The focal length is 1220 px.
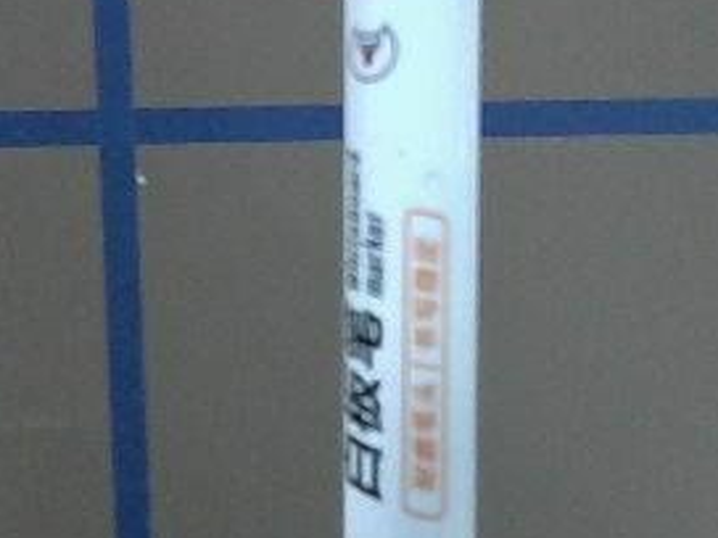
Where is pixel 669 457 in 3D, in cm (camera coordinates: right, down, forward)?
(8.6, 5.2, 35.0)

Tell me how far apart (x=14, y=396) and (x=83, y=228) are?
0.050m

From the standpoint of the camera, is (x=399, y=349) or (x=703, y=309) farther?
(x=703, y=309)

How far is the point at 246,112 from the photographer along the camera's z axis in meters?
0.332

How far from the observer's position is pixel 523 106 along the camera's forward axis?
336 mm

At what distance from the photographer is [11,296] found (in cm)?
33.4

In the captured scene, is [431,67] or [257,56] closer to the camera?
[431,67]

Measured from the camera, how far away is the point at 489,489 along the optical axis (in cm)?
34.8

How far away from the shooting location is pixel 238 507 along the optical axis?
34.4 cm

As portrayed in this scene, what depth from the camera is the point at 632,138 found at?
339 mm

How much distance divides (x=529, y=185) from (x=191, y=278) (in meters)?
0.096

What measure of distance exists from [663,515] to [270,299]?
4.94 inches

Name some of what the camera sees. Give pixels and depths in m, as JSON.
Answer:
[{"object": "red pen", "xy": [407, 386], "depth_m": 0.128}]

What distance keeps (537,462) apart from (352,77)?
0.238 meters

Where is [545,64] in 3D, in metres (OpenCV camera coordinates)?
(0.051, -0.056, 0.335)

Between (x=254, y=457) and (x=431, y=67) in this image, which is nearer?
(x=431, y=67)

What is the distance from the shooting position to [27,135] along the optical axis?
0.329 metres

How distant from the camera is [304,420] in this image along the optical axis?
0.343 meters
